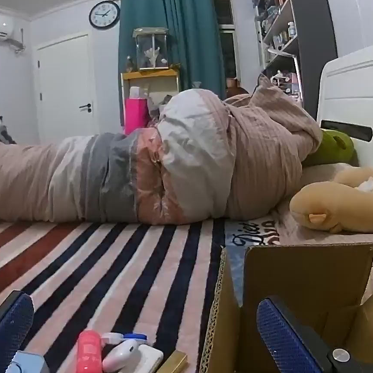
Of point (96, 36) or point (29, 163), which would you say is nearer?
point (29, 163)

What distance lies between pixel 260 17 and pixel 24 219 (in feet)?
8.591

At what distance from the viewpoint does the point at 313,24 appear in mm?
1228

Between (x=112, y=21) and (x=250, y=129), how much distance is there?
300.2 centimetres

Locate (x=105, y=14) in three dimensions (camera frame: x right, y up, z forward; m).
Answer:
(-0.881, 2.187, 2.704)

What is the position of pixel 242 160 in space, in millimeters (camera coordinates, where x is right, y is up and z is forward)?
(136, 64, 632)

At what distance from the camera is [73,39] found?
111.34 inches

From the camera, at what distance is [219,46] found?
8.797ft

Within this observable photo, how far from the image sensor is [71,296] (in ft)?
1.300

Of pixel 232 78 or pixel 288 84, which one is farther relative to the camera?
pixel 232 78

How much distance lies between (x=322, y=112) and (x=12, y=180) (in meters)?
1.455

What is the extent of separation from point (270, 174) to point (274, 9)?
67.15 inches

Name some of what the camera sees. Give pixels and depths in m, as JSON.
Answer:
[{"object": "white flat box", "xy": [137, 370], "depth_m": 0.250}, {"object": "open cardboard box", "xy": [309, 284], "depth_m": 0.216}, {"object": "pink bottle", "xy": [88, 363], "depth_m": 0.236}, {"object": "white earbud case", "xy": [120, 353], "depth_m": 0.254}]

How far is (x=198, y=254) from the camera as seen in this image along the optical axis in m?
0.557

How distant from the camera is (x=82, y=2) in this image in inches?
104.81

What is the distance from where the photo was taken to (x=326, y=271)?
0.210 metres

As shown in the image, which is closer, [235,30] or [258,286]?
[258,286]

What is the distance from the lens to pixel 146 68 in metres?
2.659
